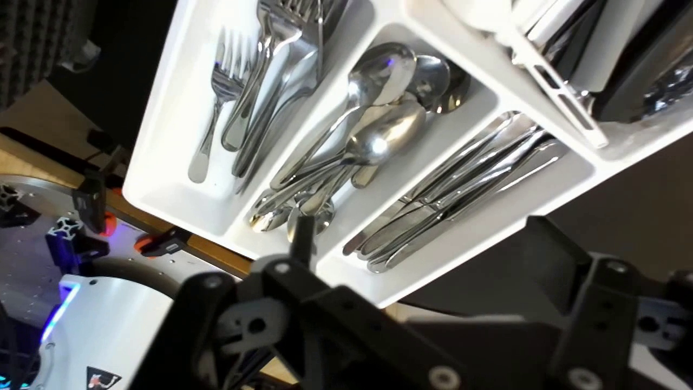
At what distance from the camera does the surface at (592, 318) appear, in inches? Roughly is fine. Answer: approx. 3 in
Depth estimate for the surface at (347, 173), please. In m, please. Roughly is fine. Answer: approx. 0.35 m
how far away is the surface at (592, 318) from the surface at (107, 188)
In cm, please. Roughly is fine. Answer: approx. 46 cm
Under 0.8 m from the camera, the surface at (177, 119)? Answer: yes
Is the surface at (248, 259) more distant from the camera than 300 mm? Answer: yes
